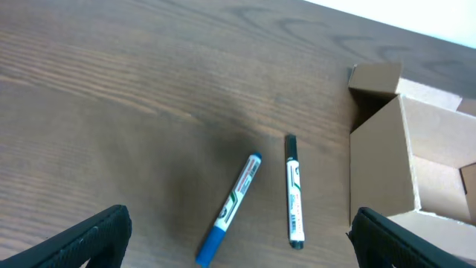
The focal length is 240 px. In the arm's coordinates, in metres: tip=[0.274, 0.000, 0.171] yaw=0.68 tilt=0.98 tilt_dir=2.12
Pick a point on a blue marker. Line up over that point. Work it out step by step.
Blue marker: at (210, 246)
Where the gripper would land: (205, 250)
Error right in the image: about 0.005 m
Error up in the image: about 0.005 m
Image right, in the arm's axes = (cos(yaw), sin(yaw)) = (cos(0.68), sin(0.68)) = (0.778, 0.629)
Image up, in the arm's axes = (-sin(yaw), cos(yaw)) = (-0.629, 0.778)
Move = error right * image right + error up * image up = 0.005 * (0.778, 0.629) + 0.005 * (-0.629, 0.778) = (0.001, 0.007) m
Goal = tip + move = (0.274, 0.000) + (0.001, 0.007) = (0.275, 0.007) m
Length of the move = sqrt(0.001^2 + 0.007^2) = 0.007 m
Lined up already (within 0.02 m)? 0.007 < 0.02, so yes
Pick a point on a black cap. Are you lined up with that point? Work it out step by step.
Black cap: at (291, 147)
Where the gripper would land: (205, 250)
Error right in the image: about 0.103 m
Error up in the image: about 0.125 m
Image right, in the arm's axes = (cos(yaw), sin(yaw)) = (cos(0.68), sin(0.68)) = (0.778, 0.629)
Image up, in the arm's axes = (-sin(yaw), cos(yaw)) = (-0.629, 0.778)
Move = error right * image right + error up * image up = 0.103 * (0.778, 0.629) + 0.125 * (-0.629, 0.778) = (0.002, 0.162) m
Goal = tip + move = (0.274, 0.000) + (0.002, 0.162) = (0.276, 0.162) m
Length of the move = sqrt(0.002^2 + 0.162^2) = 0.162 m
Lined up (within 0.02 m)? 0.162 >= 0.02, so no
